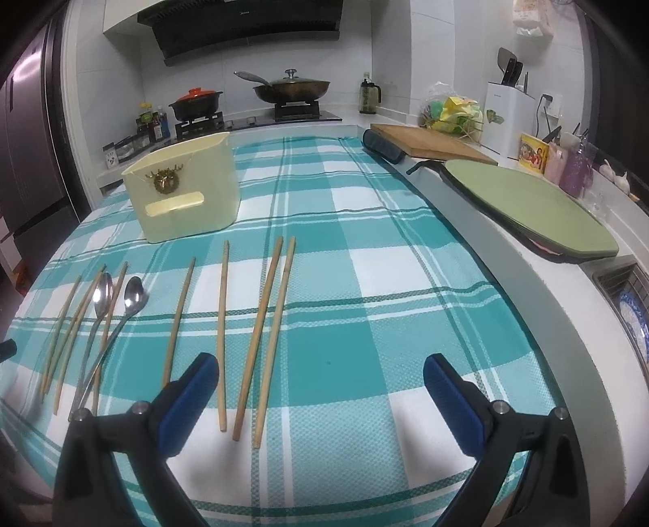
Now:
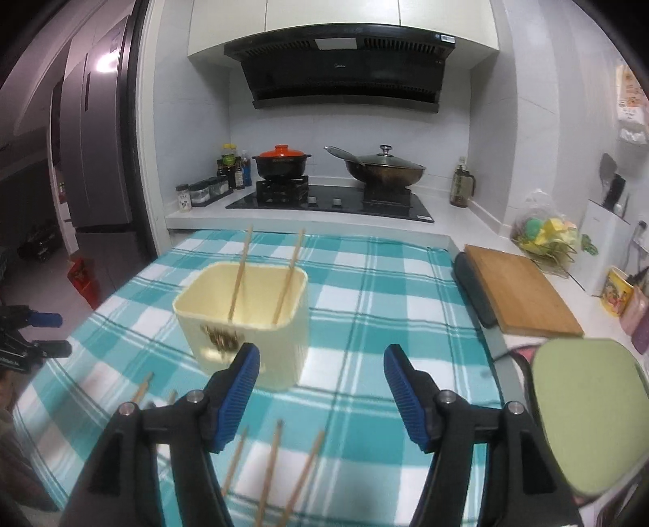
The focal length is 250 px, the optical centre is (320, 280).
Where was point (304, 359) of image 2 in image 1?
[238, 204]
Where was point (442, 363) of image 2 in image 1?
[363, 187]
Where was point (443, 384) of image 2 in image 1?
[368, 199]
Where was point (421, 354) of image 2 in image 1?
[342, 185]
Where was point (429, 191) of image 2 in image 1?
[339, 107]
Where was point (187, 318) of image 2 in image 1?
[133, 173]
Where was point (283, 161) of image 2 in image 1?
[198, 100]
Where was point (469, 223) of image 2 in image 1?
[377, 120]
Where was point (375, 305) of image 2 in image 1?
[295, 170]
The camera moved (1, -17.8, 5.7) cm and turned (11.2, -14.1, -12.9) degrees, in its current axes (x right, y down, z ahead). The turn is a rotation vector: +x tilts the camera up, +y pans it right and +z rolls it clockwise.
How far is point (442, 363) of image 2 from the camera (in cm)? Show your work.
In image 1: (363, 187)
Lens distortion: too large to triangulate
Depth ≈ 34.3 cm
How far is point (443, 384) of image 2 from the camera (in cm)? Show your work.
In image 1: (368, 199)
Lens distortion: too large to triangulate
Depth ≈ 31.0 cm
